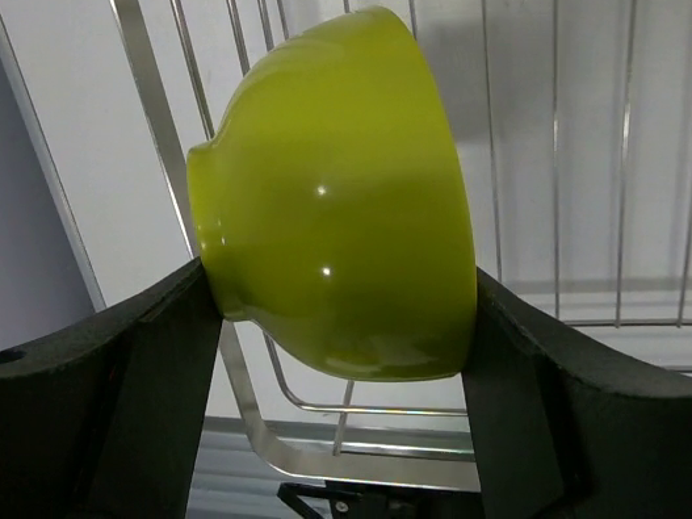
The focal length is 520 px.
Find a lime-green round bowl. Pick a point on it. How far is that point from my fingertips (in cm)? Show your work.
Where the fingertips would meet: pixel (342, 268), depth ≈ 14.9 cm
Lime-green round bowl: pixel (338, 176), depth ≈ 10.7 cm
Ahead = object depth − fingertip depth = 10.7 − 14.9 = -4.2 cm
Right of the fingertips ≈ 0.1 cm
Down from the fingertips ≈ -2.4 cm
Straight-line distance = √(ahead² + right² + down²) = √((-4.2)² + 0.1² + (-2.4)²) = 4.8 cm
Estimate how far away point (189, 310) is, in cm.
11.3
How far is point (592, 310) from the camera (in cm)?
29.7
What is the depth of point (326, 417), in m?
0.371
